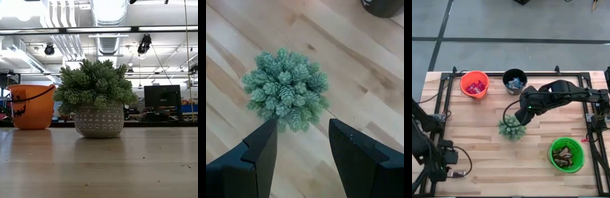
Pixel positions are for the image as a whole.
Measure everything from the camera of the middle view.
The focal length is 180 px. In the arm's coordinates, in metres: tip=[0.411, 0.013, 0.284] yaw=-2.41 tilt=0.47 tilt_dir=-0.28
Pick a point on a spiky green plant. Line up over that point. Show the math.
Spiky green plant: at (287, 90)
Where the gripper would land: (330, 111)
Gap right in the picture: about -0.057 m
Gap up in the picture: about 0.035 m
Picture right, in the arm's axes = (cos(yaw), sin(yaw)) = (cos(-2.41), sin(-2.41)) = (-0.744, -0.668)
Picture up, in the arm's axes = (-sin(yaw), cos(yaw)) = (0.668, -0.744)
Move = gap right * picture right + gap up * picture up = -0.057 * (-0.744, -0.668) + 0.035 * (0.668, -0.744) = (0.066, 0.012) m
Target = tip + move = (0.411, 0.013) + (0.066, 0.012) = (0.477, 0.025) m
Length of the move = sqrt(0.066^2 + 0.012^2) = 0.067 m
Already lined up (within 0.02 m)? 0.067 >= 0.02, so no
